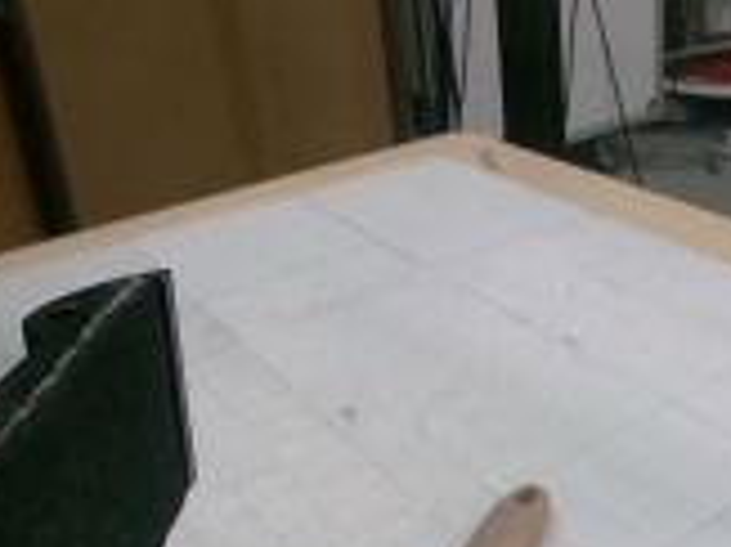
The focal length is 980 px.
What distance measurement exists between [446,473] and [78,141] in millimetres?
1600

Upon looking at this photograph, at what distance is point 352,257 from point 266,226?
93mm

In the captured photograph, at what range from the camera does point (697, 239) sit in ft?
1.923

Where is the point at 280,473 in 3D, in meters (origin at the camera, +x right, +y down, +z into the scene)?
(-0.034, 0.084, 0.417)

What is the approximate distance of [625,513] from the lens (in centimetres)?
35.9

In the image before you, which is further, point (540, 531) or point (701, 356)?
point (701, 356)

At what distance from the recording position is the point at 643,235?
0.600 m

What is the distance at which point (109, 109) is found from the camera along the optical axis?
188.7cm

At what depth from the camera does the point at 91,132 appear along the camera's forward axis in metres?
1.877

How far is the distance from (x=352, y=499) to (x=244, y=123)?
1712mm

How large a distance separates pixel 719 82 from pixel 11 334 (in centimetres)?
272.8

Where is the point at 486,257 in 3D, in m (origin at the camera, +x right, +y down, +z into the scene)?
(0.076, -0.010, 0.596)

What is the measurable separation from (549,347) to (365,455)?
118 mm

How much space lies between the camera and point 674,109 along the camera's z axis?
117.41 inches

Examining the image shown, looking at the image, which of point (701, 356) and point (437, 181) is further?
point (437, 181)

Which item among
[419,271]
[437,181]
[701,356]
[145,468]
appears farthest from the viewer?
[437,181]

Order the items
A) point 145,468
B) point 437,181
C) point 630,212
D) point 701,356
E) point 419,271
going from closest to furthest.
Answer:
1. point 145,468
2. point 701,356
3. point 419,271
4. point 630,212
5. point 437,181

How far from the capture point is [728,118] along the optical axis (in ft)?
9.798

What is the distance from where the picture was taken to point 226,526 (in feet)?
1.275

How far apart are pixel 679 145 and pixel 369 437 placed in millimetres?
2586

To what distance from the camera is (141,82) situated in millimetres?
1905

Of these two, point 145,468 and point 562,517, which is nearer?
point 145,468

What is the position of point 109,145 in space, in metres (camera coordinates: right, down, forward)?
(-0.471, -0.240, 1.905)
